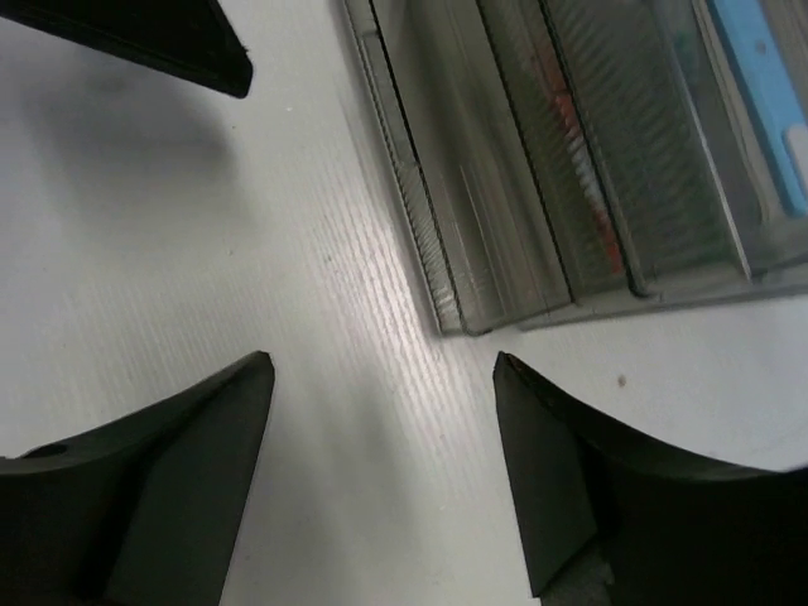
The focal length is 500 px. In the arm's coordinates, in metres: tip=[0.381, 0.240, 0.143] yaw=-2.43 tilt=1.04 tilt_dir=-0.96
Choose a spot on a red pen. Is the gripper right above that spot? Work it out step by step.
Red pen: at (575, 126)
Going straight down, the gripper lands at: (355, 372)
Offset right in the image ≈ 0.075 m
Offset up in the image ≈ 0.093 m
Image right, in the arm's axes = (cos(yaw), sin(yaw)) = (cos(-2.43), sin(-2.43)) = (-0.757, -0.653)
Image up, in the arm's axes = (-sin(yaw), cos(yaw)) = (0.653, -0.757)
Move = offset right * image right + offset up * image up = 0.075 * (-0.757, -0.653) + 0.093 * (0.653, -0.757) = (0.004, -0.119) m
Target = tip + move = (0.381, 0.240) + (0.004, -0.119) = (0.385, 0.121) m
Distance to move = sqrt(0.004^2 + (-0.119)^2) = 0.119 m
Lined up (within 0.02 m)? 0.119 >= 0.02, so no
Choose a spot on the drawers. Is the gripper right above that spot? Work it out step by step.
Drawers: at (530, 164)
Going straight down, the gripper lands at: (355, 372)
Offset right in the image ≈ 0.074 m
Offset up in the image ≈ 0.096 m
Image right, in the arm's axes = (cos(yaw), sin(yaw)) = (cos(-2.43), sin(-2.43)) = (-0.757, -0.653)
Image up, in the arm's axes = (-sin(yaw), cos(yaw)) = (0.653, -0.757)
Move = offset right * image right + offset up * image up = 0.074 * (-0.757, -0.653) + 0.096 * (0.653, -0.757) = (0.007, -0.121) m
Target = tip + move = (0.381, 0.240) + (0.007, -0.121) = (0.388, 0.119) m
Distance to move = sqrt(0.007^2 + (-0.121)^2) = 0.121 m
Lined up (within 0.02 m)? 0.121 >= 0.02, so no
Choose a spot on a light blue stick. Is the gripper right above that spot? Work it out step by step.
Light blue stick: at (761, 89)
Going straight down, the gripper lands at: (355, 372)
Offset right in the image ≈ 0.141 m
Offset up in the image ≈ 0.105 m
Image right, in the arm's axes = (cos(yaw), sin(yaw)) = (cos(-2.43), sin(-2.43)) = (-0.757, -0.653)
Image up, in the arm's axes = (-sin(yaw), cos(yaw)) = (0.653, -0.757)
Move = offset right * image right + offset up * image up = 0.141 * (-0.757, -0.653) + 0.105 * (0.653, -0.757) = (-0.038, -0.172) m
Target = tip + move = (0.381, 0.240) + (-0.038, -0.172) = (0.343, 0.068) m
Distance to move = sqrt((-0.038)^2 + (-0.172)^2) = 0.176 m
Lined up (within 0.02 m)? 0.176 >= 0.02, so no
